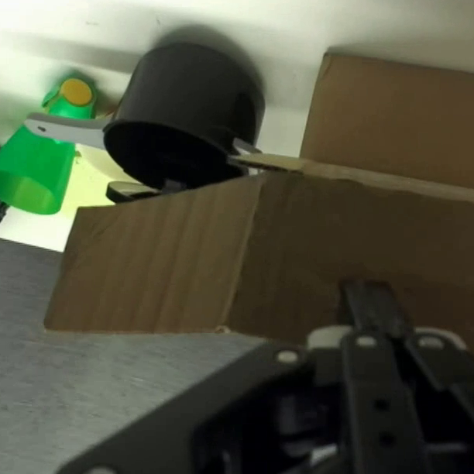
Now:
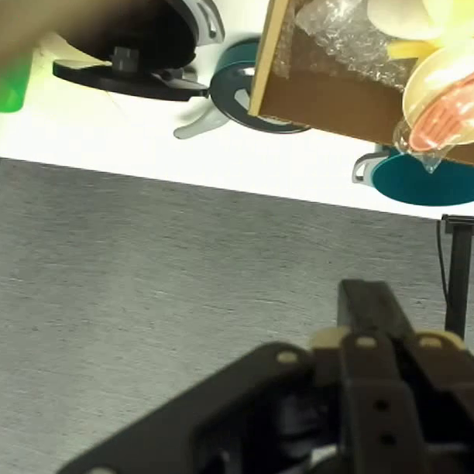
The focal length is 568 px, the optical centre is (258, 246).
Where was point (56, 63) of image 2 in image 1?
[110, 187]
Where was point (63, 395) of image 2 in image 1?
out of view
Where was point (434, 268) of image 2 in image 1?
hidden
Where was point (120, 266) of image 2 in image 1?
[100, 349]
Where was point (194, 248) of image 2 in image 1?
[176, 336]
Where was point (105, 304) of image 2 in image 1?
[81, 387]
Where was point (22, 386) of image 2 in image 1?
out of view
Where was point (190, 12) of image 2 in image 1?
[245, 164]
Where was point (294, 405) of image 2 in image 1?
on the gripper
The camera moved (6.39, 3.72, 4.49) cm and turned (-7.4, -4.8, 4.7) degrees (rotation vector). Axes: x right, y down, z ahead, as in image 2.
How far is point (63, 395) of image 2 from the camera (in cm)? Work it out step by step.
Match in image 1: out of view, so can't triangulate
Depth by eye ~ 100.7 cm
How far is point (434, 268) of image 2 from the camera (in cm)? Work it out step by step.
Match in image 1: hidden, so can't triangulate
Depth by eye ~ 104.3 cm
